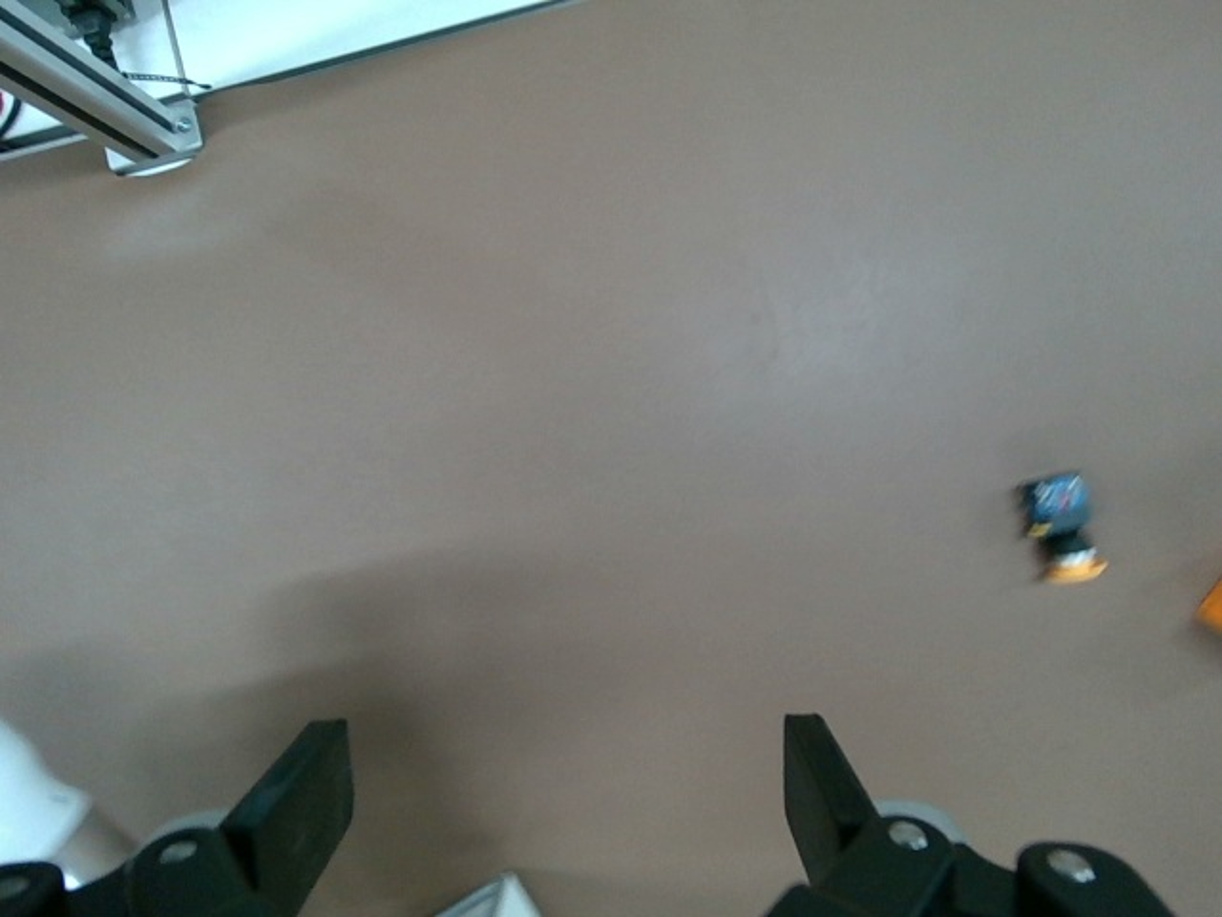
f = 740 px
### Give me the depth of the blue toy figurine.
0.551 m.

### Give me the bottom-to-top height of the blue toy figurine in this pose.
0.029 m.

